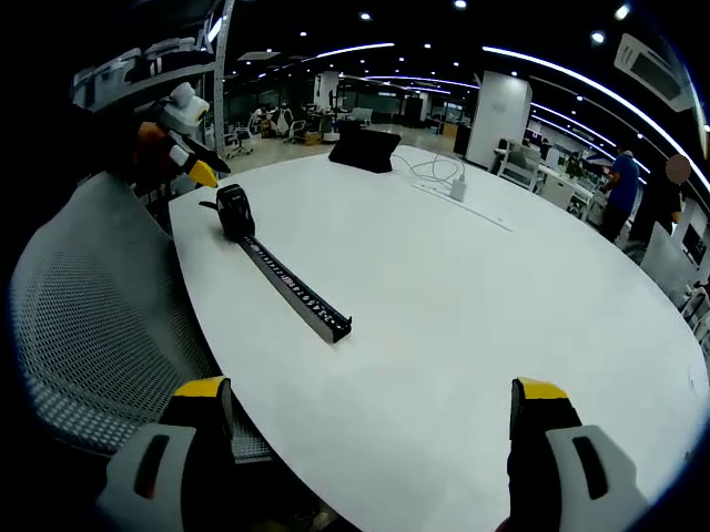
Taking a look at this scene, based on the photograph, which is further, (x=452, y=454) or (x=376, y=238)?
(x=376, y=238)

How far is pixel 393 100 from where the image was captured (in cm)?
507.4

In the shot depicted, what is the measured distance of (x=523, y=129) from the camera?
11.190 feet

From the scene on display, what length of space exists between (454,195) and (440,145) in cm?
504.0

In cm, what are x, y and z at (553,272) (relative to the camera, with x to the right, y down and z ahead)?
(40.5, -0.2, 38.7)

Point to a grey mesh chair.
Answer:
[101, 334]

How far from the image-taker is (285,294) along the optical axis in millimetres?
276

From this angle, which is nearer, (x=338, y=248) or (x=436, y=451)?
(x=436, y=451)

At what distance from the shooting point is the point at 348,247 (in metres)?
0.371

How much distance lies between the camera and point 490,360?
0.231 meters

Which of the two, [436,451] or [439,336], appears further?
[439,336]

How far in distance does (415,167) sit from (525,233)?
0.468m

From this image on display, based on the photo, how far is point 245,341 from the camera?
0.225m

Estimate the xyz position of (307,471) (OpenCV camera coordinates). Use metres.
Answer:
(-0.045, 0.160, 0.136)

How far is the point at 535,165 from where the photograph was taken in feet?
6.779

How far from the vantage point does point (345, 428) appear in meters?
0.171

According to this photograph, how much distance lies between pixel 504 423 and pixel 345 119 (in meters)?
5.798

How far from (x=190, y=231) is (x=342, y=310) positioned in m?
0.371
